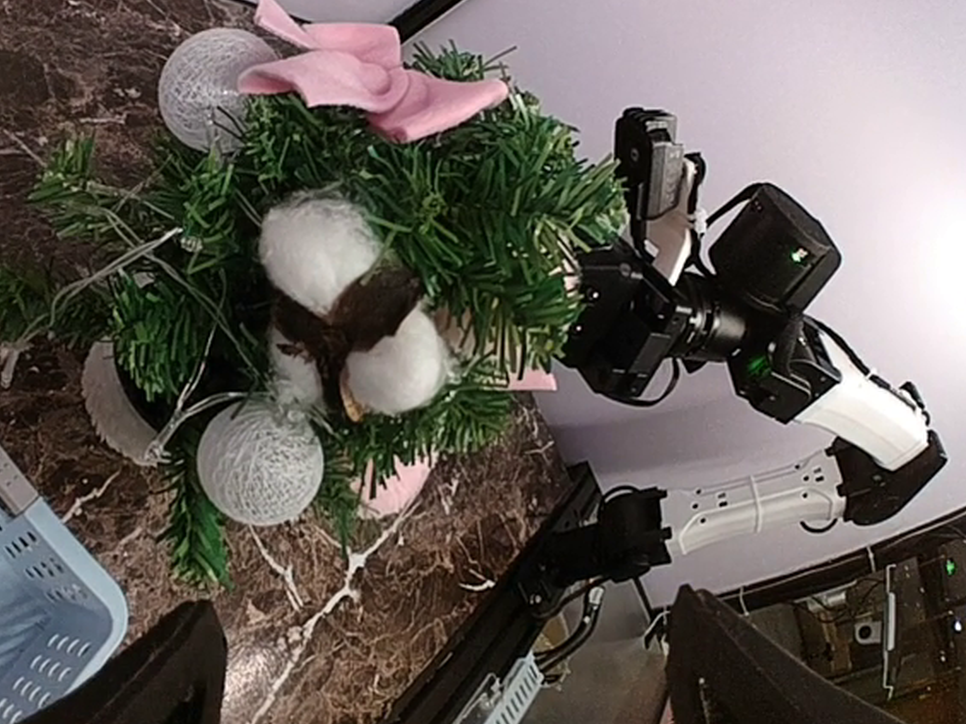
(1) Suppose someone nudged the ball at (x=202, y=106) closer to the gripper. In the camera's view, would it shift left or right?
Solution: right
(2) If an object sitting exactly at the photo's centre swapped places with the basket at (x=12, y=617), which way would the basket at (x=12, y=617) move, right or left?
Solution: right
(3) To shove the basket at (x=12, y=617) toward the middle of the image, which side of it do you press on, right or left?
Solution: left
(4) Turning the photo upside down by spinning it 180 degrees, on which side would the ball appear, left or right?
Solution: right
